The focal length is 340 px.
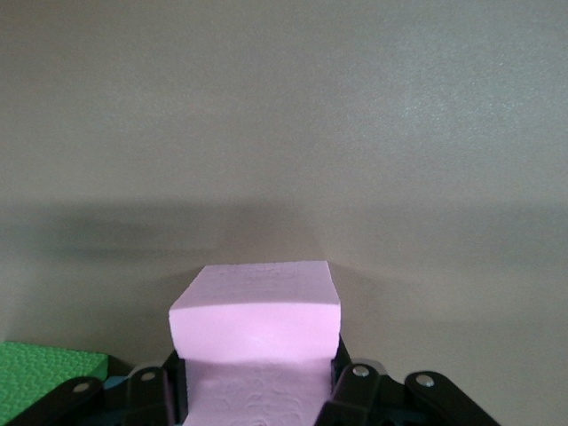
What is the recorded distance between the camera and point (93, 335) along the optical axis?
0.189 metres

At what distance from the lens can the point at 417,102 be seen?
0.163 meters

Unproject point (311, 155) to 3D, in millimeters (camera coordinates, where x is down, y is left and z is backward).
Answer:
(-29, -12, -168)

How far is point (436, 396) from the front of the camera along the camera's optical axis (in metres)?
0.098

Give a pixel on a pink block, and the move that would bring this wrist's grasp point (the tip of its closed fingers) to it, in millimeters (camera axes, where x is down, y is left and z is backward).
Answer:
(256, 319), offset (-23, 0, 44)

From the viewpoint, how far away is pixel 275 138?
16.8 centimetres

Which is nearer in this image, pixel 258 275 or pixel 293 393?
pixel 293 393

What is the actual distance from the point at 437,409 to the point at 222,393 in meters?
0.072

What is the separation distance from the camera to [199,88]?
6.53 inches

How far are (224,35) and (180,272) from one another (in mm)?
120

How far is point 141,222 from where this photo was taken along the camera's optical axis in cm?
17.7

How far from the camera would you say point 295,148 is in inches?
6.62

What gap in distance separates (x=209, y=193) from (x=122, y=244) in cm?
5.5

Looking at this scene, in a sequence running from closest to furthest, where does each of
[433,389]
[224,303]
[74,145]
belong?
[433,389] < [224,303] < [74,145]

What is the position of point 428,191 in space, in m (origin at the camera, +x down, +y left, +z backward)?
(-0.011, -0.070, -0.169)

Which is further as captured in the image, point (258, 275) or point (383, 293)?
point (383, 293)

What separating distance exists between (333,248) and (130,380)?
4.14 inches

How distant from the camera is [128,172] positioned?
17.4 centimetres
